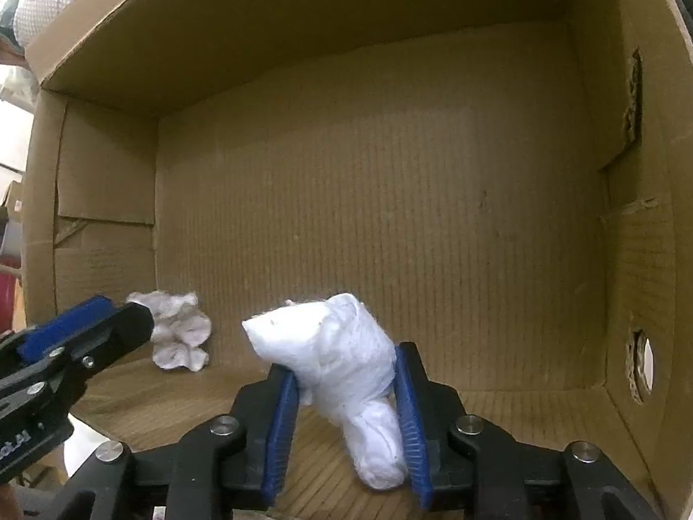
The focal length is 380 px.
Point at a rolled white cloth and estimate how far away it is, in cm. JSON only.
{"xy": [348, 368], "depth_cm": 10.2}
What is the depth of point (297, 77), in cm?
19.7
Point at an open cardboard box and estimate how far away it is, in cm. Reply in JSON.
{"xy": [665, 212], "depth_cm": 7.3}
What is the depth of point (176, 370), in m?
0.206
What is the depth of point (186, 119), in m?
0.235
